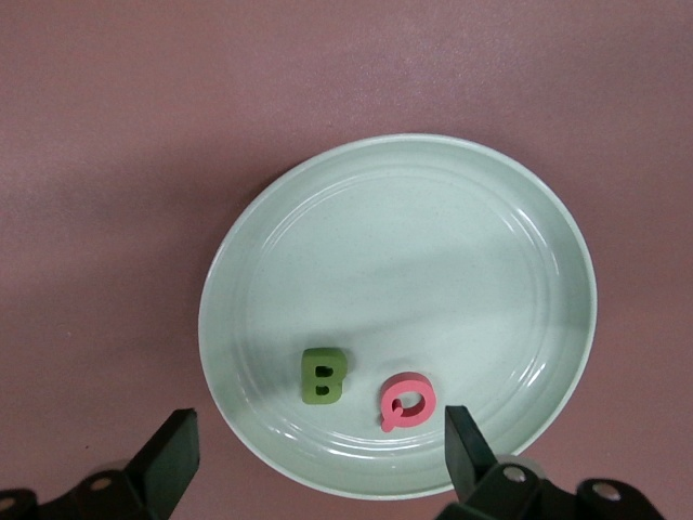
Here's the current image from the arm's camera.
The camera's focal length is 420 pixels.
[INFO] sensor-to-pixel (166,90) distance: 19 cm
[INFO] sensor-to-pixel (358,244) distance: 22 cm
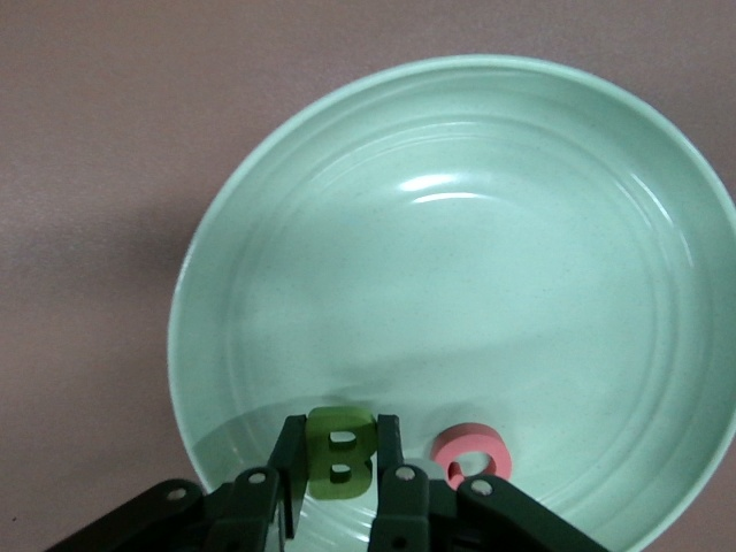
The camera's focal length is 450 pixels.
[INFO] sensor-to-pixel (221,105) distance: 15 cm
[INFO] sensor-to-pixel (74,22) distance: 15 cm
